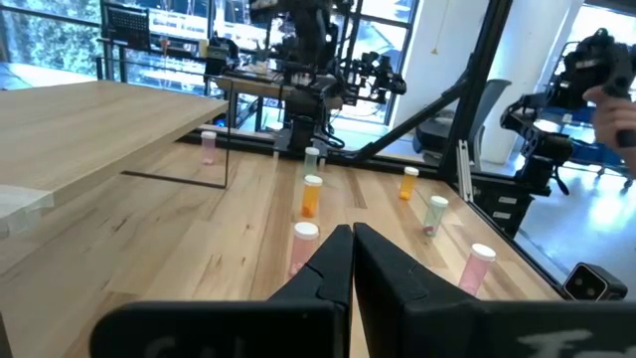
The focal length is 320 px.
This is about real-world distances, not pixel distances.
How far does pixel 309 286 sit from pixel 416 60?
466.9 cm

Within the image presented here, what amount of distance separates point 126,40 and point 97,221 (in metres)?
4.410

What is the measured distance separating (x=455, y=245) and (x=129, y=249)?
0.452m

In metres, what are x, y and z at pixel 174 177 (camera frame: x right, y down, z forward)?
(-0.252, -0.008, 0.549)

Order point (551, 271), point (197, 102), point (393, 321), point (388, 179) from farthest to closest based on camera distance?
point (388, 179) > point (551, 271) > point (197, 102) > point (393, 321)

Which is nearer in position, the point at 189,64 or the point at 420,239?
the point at 420,239

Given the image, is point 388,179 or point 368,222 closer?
point 368,222

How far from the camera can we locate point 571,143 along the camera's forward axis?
74.0 cm

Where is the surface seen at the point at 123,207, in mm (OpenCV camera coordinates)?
(-271, 35, 438)

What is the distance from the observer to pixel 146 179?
1.739 feet

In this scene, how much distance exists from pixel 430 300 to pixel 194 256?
1.181 ft

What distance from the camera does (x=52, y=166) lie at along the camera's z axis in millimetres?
196

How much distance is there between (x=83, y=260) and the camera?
0.332m

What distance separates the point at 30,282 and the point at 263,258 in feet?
0.724

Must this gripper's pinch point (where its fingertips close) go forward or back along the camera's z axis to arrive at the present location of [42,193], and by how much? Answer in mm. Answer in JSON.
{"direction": "forward", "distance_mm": 55}

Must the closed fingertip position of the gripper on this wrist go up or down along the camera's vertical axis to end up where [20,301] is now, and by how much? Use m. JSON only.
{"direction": "down", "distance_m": 0.083}

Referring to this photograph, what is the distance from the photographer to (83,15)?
3757 mm

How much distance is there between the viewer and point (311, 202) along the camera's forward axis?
1.645 ft

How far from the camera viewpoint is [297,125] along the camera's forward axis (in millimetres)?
739

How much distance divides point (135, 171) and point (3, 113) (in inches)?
11.31

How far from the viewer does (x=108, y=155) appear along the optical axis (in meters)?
0.229

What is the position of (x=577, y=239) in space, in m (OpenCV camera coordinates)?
(2.129, 0.474, 2.641)

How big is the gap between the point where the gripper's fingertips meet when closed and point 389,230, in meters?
0.419

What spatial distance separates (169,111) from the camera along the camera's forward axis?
1.244 ft

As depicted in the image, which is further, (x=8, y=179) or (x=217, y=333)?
(x=8, y=179)

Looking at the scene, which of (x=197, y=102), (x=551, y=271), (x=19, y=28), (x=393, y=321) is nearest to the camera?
(x=393, y=321)

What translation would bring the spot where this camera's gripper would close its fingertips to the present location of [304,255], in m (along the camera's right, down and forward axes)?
(-0.029, 0.061, 0.246)
